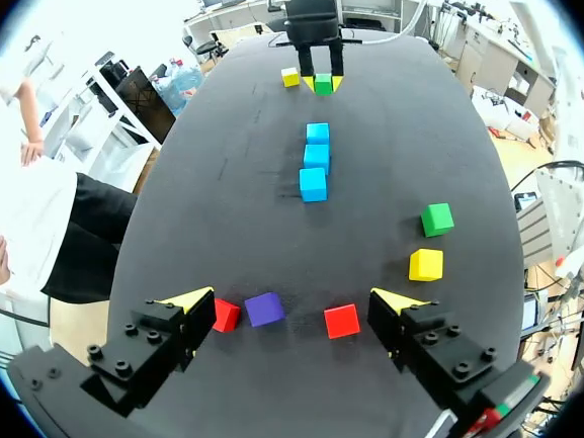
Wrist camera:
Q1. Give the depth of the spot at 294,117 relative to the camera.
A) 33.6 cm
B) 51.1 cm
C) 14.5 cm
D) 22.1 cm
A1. A

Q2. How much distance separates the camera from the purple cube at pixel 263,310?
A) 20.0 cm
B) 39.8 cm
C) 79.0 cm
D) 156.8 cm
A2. A

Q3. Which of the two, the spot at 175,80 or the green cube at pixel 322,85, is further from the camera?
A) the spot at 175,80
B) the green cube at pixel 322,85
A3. A

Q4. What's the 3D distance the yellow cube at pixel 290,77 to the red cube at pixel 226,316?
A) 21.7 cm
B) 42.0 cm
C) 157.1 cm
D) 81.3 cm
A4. B

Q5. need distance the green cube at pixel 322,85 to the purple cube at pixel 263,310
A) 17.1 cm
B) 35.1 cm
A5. B

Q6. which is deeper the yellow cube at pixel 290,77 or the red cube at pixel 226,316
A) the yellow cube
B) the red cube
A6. A

